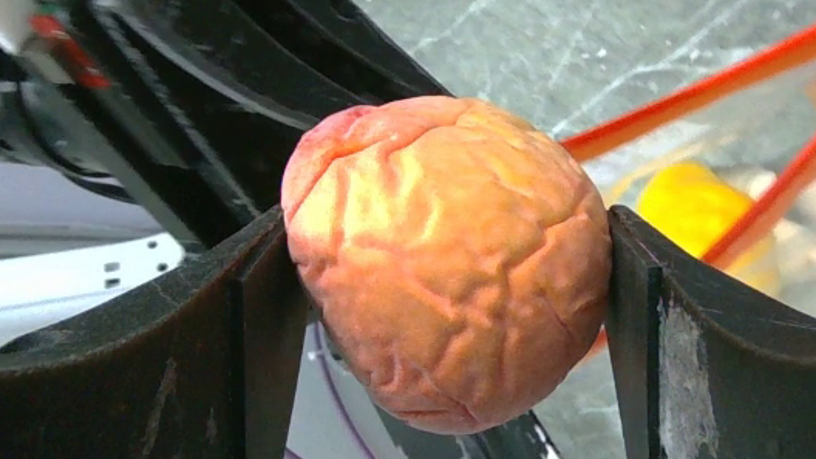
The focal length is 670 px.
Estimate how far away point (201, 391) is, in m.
0.085
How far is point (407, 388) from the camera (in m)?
0.112
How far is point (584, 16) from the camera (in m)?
0.468
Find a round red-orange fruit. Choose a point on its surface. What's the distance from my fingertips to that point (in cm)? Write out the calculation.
Where the fingertips would meet: at (460, 217), depth ≈ 14.9 cm
Round red-orange fruit: at (444, 214), depth ≈ 11.2 cm
Ahead = object depth - fingertip depth = 11.2 - 14.9 = -3.7 cm
Right of the fingertips ≈ -0.1 cm
Down from the fingertips ≈ -0.5 cm
Distance = √(ahead² + right² + down²) = √((-3.7)² + (-0.1)² + (-0.5)²) = 3.7 cm
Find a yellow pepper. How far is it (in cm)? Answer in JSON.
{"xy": [690, 206], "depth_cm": 33.2}
